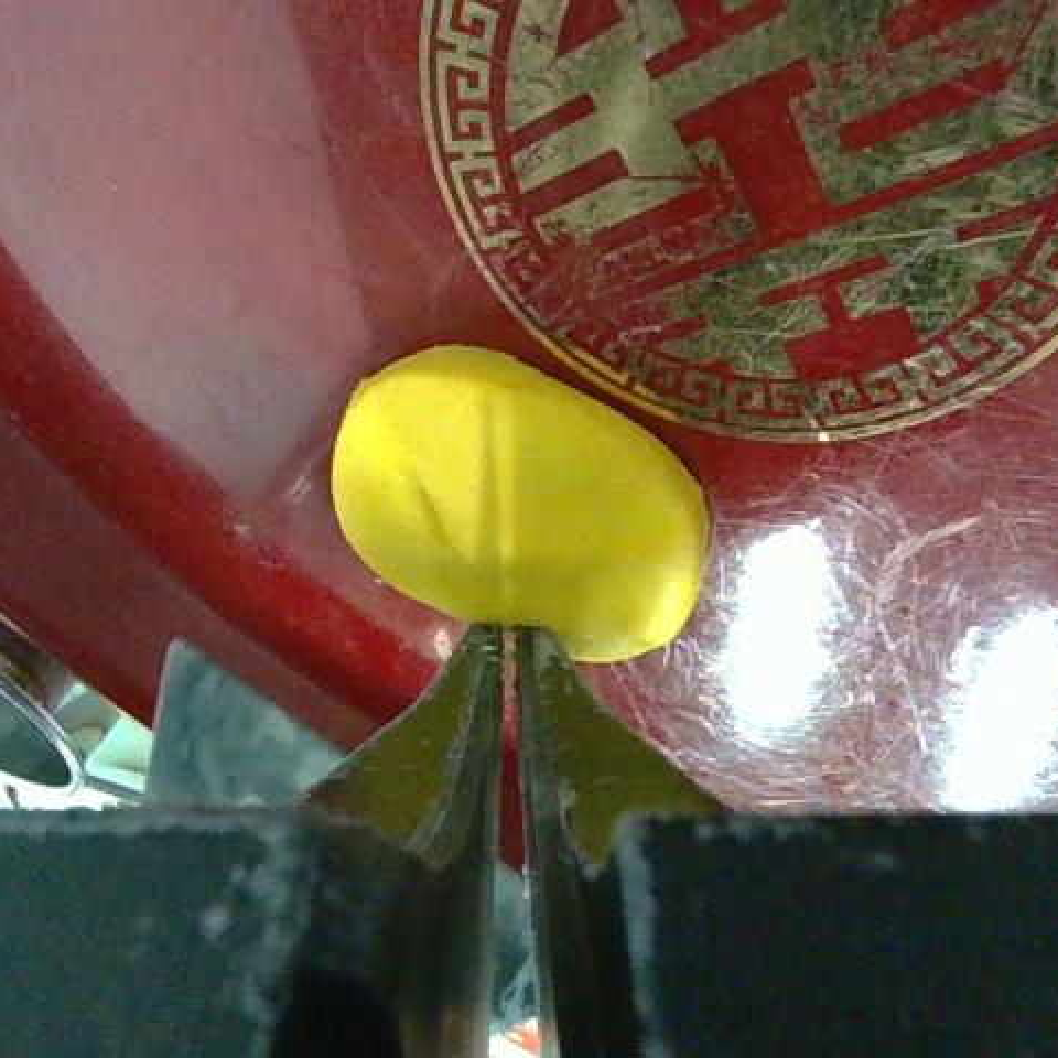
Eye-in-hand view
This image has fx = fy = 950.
The dough is roughly 5.2 centimeters across.
The actual distance between the red plate at (975, 254) and the dough at (521, 508) is close to 6.1 centimeters.
